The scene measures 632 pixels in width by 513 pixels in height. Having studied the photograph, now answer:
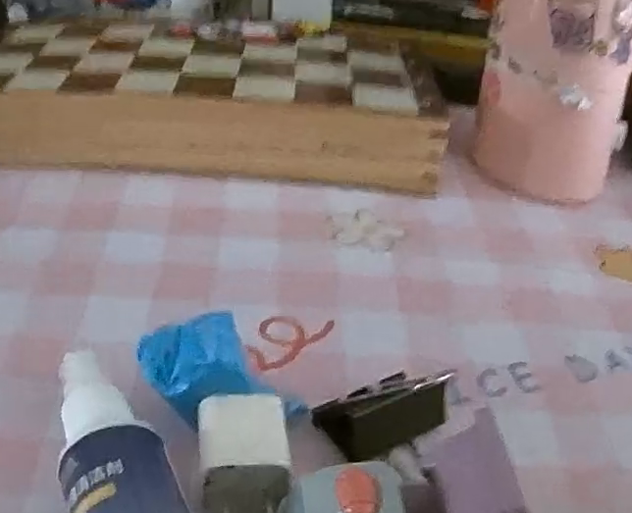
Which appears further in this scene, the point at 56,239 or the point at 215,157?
the point at 215,157

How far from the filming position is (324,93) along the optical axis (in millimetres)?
378

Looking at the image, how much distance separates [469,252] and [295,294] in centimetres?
9.5

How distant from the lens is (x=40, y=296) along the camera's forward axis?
11.38 inches

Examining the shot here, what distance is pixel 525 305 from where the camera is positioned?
0.321 m

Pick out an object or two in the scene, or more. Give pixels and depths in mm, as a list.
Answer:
- pink cylinder holder [566, 51]: 360 mm
- white charger plug [239, 453]: 203 mm
- wooden chessboard box [184, 105]: 362 mm
- black binder clip [385, 411]: 234 mm
- blue crumpled wrapper [200, 360]: 221 mm

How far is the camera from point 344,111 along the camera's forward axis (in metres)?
0.367

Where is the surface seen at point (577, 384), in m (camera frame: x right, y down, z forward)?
(0.108, 0.047, 0.283)

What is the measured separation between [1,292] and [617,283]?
11.45 inches

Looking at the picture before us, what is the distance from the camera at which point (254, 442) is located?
0.206 meters

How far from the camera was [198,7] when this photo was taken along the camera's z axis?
547mm

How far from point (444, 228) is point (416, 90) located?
0.082 meters

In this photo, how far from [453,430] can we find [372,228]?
0.130 metres

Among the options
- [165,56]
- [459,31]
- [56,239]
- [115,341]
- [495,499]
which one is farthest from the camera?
[459,31]

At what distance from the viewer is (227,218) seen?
352 millimetres

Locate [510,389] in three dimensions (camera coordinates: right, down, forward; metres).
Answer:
(0.077, 0.049, 0.275)

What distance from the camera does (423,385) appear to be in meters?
0.241

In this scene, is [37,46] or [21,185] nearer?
[21,185]
